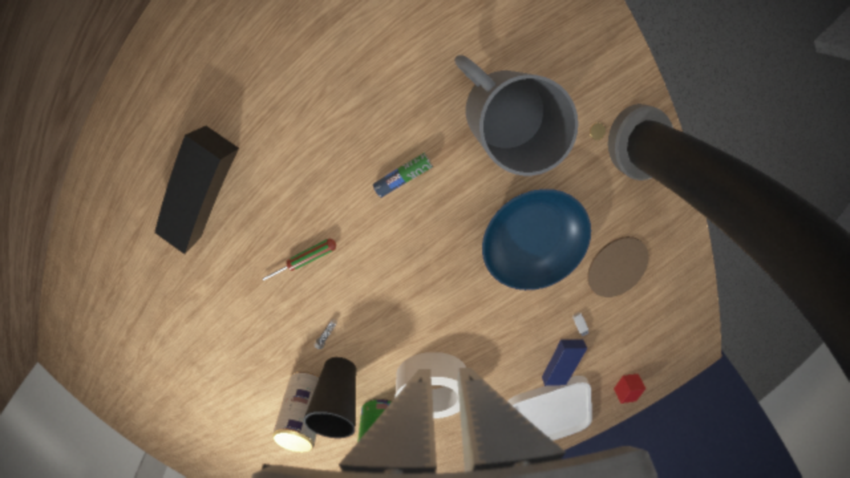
the mug at (519, 118) horizontal offset from tool tip ... 3.9 inches right
the bolt at (324, 335) distance along gripper axis ... 10.1 inches
end effector move to the coin at (596, 132) (L/R, U/D, F/B) ... 7.6 inches right; 1.5 inches up; 10.7 inches forward
